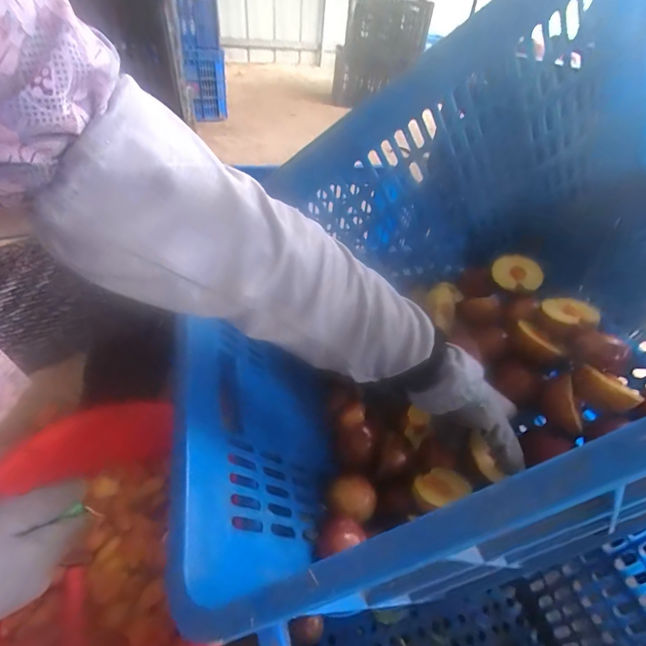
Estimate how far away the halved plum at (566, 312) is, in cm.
43.3
